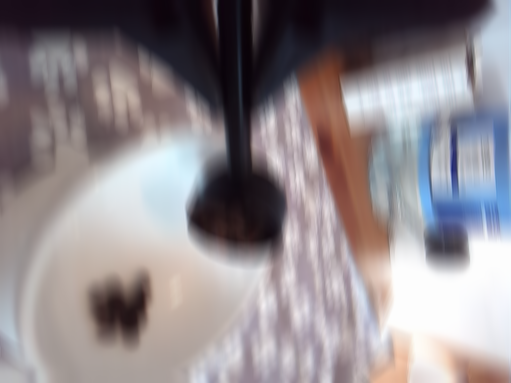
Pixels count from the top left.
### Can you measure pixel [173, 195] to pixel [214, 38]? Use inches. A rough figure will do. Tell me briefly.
~4 inches

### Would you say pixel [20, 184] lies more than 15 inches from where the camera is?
nope

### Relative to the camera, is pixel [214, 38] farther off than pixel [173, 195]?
nope

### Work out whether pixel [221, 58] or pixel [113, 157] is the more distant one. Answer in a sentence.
That would be pixel [113, 157].

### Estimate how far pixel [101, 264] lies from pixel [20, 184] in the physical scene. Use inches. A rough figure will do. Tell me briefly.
~2 inches

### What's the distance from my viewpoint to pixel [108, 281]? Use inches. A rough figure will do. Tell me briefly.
Looks like 7 inches.

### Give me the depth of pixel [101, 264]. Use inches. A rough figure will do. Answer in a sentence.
I'd estimate 7 inches.

